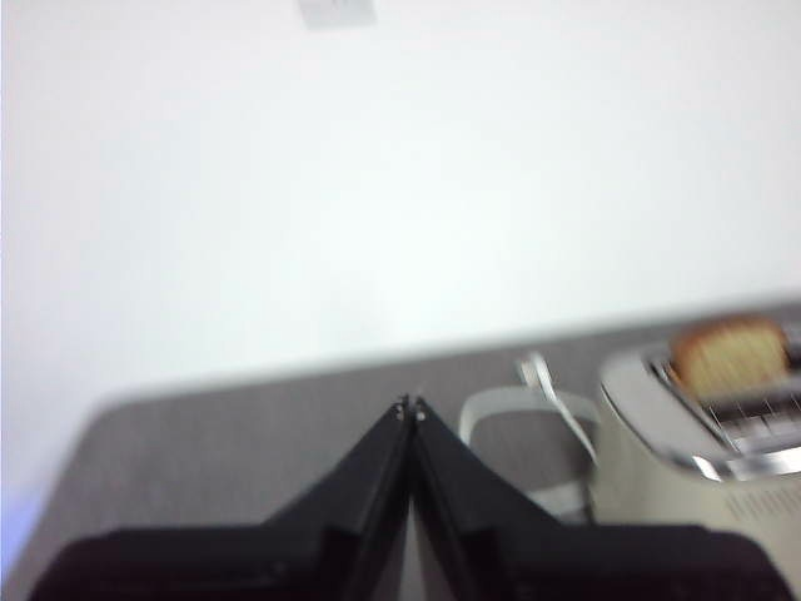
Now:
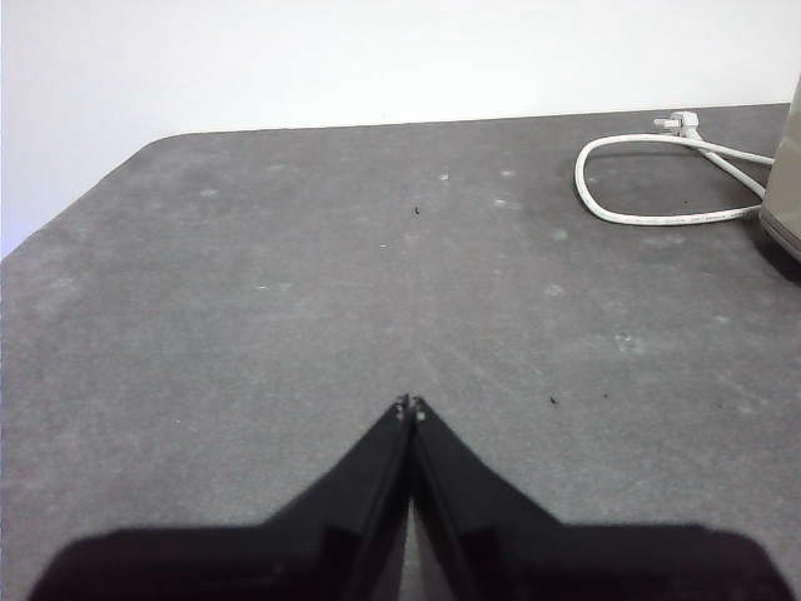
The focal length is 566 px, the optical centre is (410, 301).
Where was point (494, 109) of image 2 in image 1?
[398, 348]
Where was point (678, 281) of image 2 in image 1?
hidden
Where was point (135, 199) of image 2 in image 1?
[96, 497]
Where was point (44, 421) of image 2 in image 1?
out of view
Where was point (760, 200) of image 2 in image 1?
[594, 467]
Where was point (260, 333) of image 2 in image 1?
out of view
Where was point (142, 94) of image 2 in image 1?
[89, 364]
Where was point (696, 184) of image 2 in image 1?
[551, 448]
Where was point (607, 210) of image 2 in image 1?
hidden
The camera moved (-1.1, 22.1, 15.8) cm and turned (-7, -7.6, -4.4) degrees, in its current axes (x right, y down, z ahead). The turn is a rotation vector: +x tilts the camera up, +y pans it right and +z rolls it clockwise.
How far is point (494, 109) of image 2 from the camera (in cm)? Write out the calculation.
Match in image 1: (398, 348)
Lens distortion: small
Without the rotation = (398, 348) rotated by (7, 7.6, 4.4) degrees = (472, 281)
Parallax in y = 281 - 109 = 172 px
Pixels from centre = 281 - 301 = -20 px
Depth = (focal length * move down - pixels from centre * move ahead) / parallax = (566 * 22.1 - (-20) * 15.8) / 172 = (12508.6 - (-316)) / 172 = 12824.6 / 172 = 74.6 cm
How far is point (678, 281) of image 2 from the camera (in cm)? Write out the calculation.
Match in image 1: hidden, so can't triangulate
Depth: about 39.3 cm
